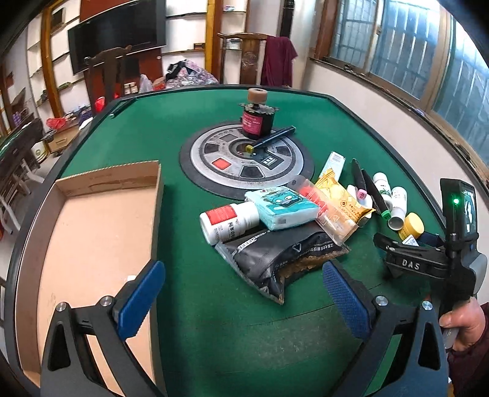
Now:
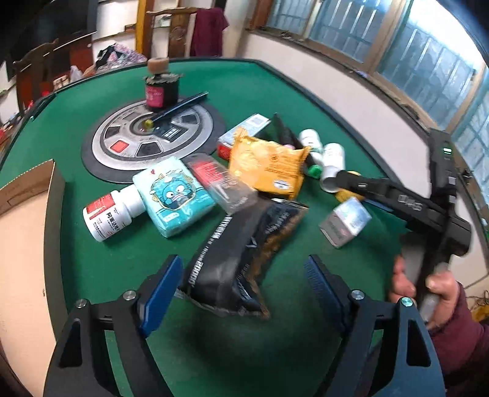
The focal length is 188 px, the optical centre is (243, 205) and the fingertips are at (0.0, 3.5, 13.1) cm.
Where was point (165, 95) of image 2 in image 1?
[263, 125]
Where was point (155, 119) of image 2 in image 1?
[255, 146]
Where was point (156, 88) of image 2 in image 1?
[256, 117]
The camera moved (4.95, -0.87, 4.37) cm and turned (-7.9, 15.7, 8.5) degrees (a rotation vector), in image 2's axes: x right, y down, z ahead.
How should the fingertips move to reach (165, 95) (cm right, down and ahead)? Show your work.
In image 1: (263, 125)
Lens distortion: too large to triangulate
Depth ≈ 23.6 cm
Right of the camera ≈ -12.1 cm
Down from the camera ≈ -17.0 cm
From the fingertips = (right, down, depth) − fingertips = (-12.1, -17.0, 23.6) − (0.0, 3.5, 13.1) = (-12.1, -20.5, 10.5) cm
Between the fingers? no
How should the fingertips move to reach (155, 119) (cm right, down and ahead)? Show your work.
In image 1: (255, 146)
Lens distortion: too large to triangulate
Depth ≈ 22.3 cm
Right of the camera ≈ -12.4 cm
Down from the camera ≈ -12.0 cm
From the fingertips = (right, down, depth) − fingertips = (-12.4, -12.0, 22.3) − (0.0, 3.5, 13.1) = (-12.4, -15.5, 9.2) cm
Between the fingers? no
